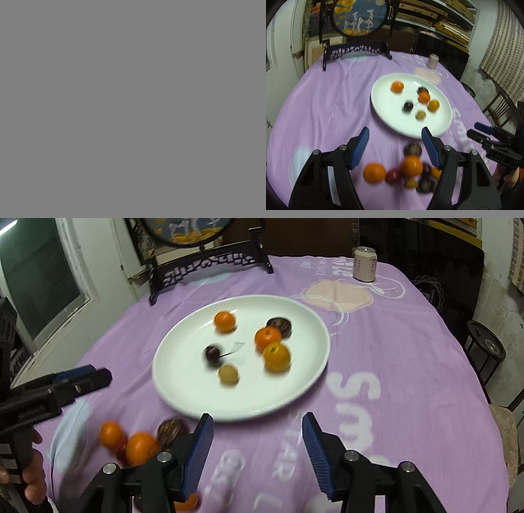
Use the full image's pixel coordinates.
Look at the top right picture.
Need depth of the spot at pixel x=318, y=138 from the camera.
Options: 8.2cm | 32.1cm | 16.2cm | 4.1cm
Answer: 16.2cm
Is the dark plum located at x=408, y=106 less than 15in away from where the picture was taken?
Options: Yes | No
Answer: Yes
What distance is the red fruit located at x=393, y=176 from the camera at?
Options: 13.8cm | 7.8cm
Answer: 13.8cm
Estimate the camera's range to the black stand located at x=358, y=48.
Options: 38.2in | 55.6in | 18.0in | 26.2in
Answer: 18.0in
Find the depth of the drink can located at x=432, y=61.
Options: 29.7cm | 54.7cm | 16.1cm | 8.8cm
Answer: 54.7cm
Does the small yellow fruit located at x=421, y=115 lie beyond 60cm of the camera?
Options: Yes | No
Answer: No
